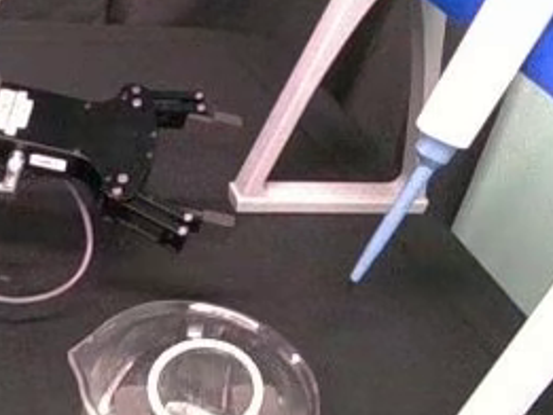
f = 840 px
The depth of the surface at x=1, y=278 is 523 mm.
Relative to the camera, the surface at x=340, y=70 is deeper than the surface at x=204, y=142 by 319 mm.
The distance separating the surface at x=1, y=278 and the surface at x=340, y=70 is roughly 626 mm.
